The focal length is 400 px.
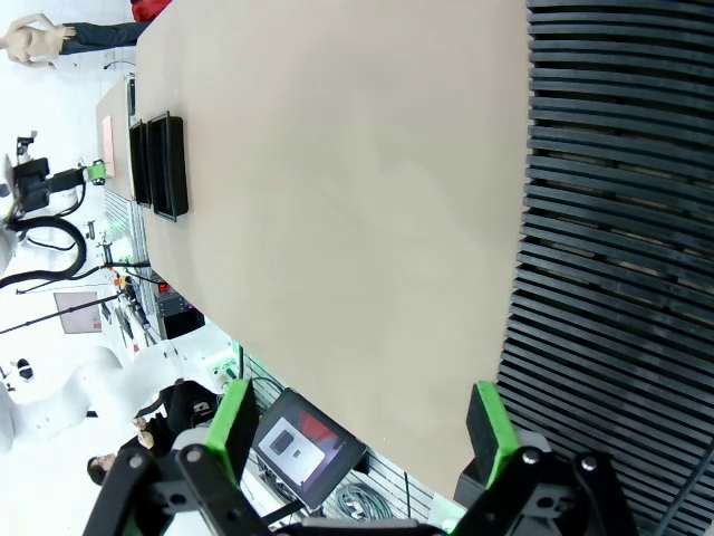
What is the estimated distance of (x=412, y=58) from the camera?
255 mm

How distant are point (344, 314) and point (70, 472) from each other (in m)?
3.041

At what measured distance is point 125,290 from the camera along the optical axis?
1925mm

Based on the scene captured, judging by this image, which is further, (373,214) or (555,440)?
(373,214)

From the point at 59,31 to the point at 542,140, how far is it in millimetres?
3155

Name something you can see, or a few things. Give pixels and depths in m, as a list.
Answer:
- rack (613, 223): 0.167 m

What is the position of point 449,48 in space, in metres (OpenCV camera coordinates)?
(0.062, -0.154, 0.232)

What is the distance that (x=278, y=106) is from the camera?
38.4 cm

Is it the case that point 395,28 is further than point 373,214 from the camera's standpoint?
No

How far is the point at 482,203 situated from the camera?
0.248 metres

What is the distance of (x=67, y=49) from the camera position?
197.1 cm

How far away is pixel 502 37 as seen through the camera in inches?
7.94

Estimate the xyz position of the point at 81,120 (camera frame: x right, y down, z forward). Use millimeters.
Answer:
(-2237, -1292, 2519)

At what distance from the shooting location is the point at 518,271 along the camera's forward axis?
0.216 metres

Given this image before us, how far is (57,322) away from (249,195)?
3.095 meters

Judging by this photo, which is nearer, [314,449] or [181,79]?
[181,79]

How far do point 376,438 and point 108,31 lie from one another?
3.101 meters

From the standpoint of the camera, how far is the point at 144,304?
6.116 ft
